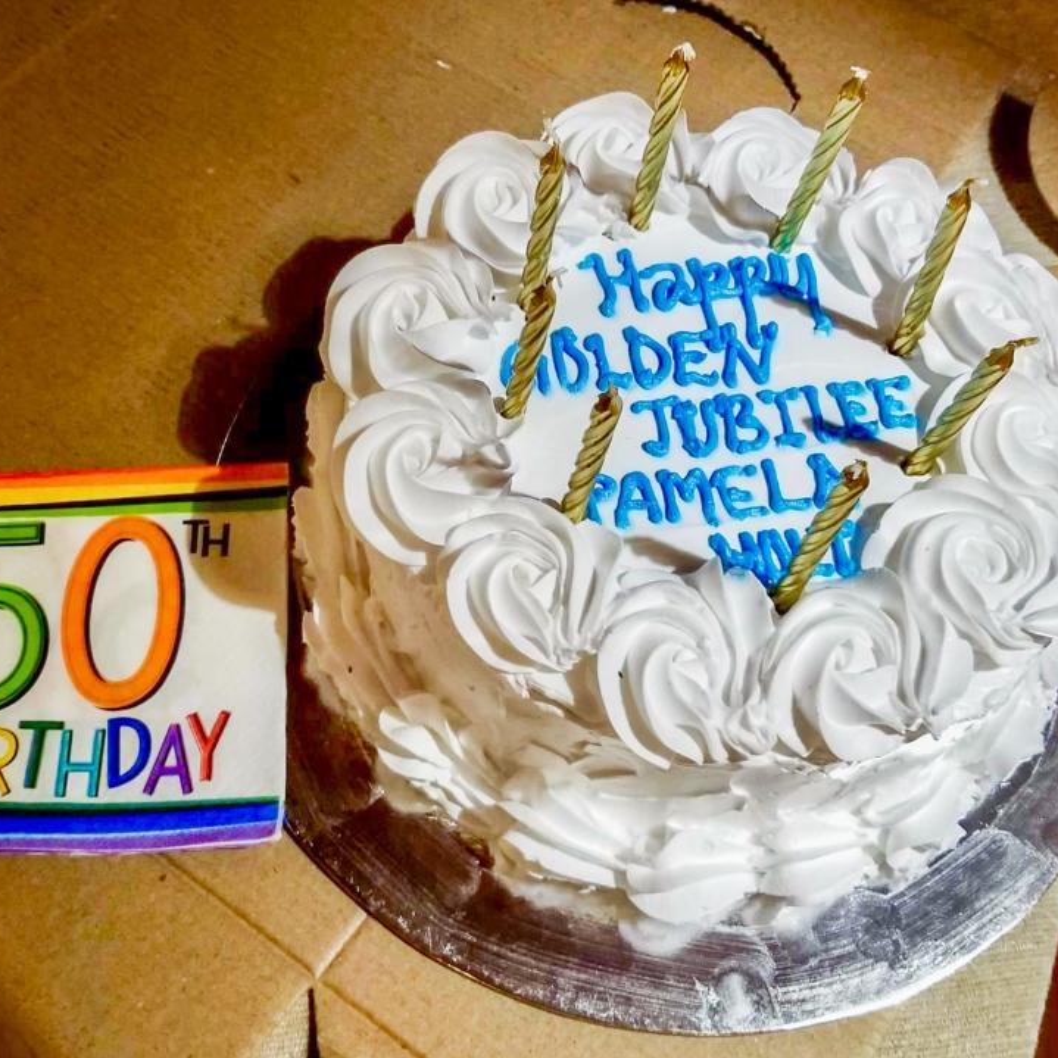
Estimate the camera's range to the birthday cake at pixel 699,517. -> Approximately 49.0 cm.
